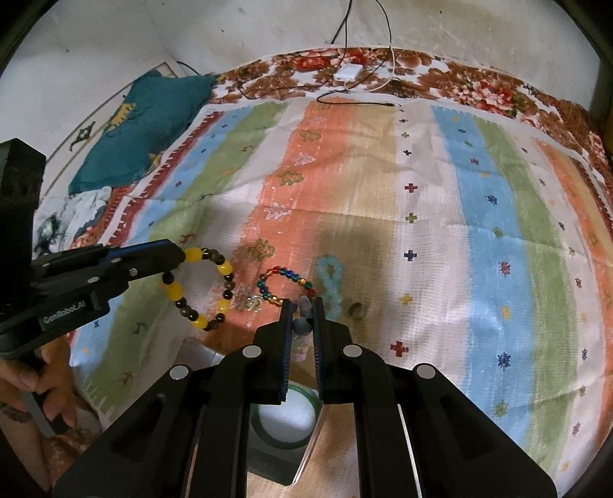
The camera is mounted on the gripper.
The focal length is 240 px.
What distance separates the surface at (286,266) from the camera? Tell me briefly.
Around 0.30 m.

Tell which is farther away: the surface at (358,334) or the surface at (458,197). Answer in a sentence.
The surface at (458,197) sits farther back.

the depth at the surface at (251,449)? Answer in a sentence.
That's 0.18 m.

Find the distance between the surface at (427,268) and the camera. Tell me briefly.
About 0.25 m.

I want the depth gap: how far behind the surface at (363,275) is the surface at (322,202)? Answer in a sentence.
The surface at (322,202) is farther by 0.07 m.

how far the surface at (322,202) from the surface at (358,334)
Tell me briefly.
Roughly 0.19 m in a straight line.

